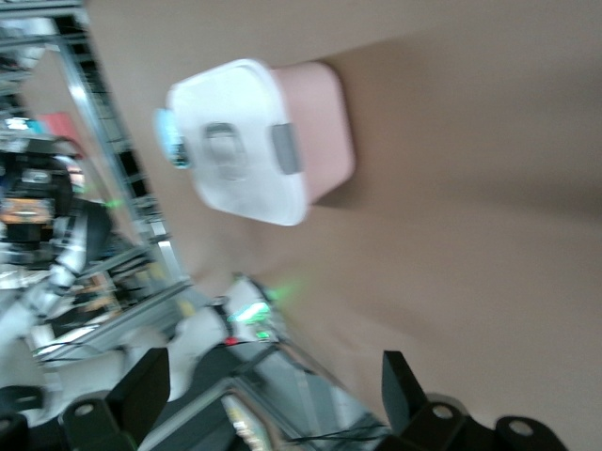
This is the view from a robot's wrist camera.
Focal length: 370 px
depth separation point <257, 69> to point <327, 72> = 3.4 inches
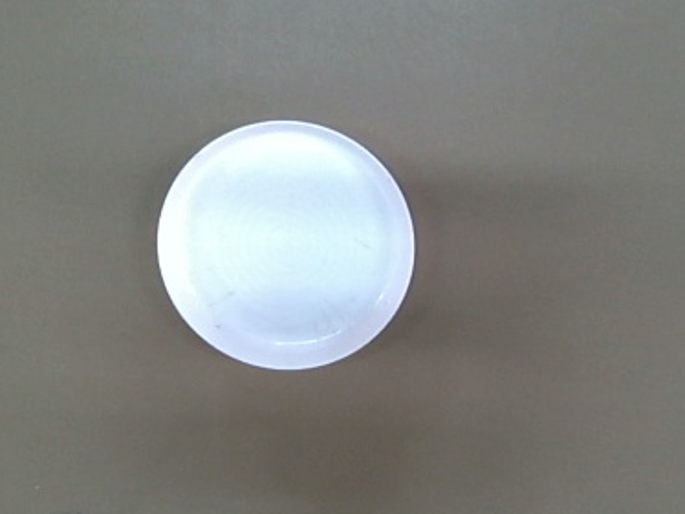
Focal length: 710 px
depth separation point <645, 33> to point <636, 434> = 2.9 inches
